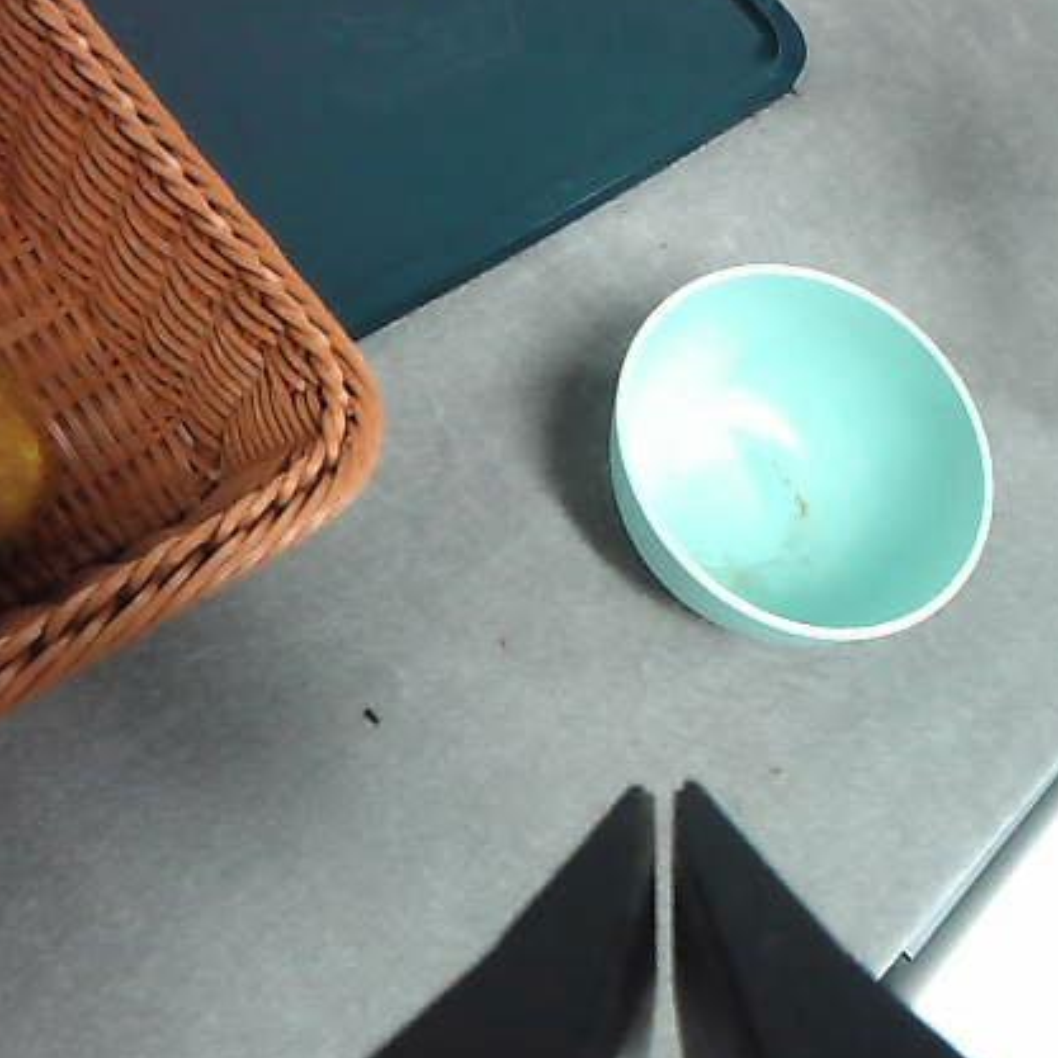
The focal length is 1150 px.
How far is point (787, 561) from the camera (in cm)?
38.3
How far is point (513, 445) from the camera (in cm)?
36.5
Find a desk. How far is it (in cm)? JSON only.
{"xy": [473, 772], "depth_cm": 32.4}
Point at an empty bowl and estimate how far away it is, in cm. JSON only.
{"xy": [800, 452], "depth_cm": 40.0}
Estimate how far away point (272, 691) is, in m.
0.314
